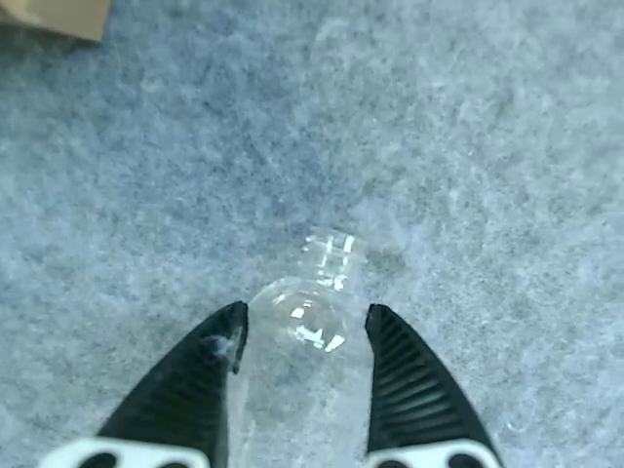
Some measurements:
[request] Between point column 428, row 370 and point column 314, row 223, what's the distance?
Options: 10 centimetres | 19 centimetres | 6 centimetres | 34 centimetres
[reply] 6 centimetres
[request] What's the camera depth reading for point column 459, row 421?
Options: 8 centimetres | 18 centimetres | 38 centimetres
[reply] 8 centimetres
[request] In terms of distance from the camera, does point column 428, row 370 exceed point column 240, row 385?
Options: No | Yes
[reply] No
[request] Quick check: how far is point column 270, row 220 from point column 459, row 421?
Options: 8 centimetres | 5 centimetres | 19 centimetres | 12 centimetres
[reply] 8 centimetres
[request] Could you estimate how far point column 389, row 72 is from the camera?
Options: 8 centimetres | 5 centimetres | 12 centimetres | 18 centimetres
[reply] 12 centimetres
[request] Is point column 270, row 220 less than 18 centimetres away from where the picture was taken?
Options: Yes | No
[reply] Yes
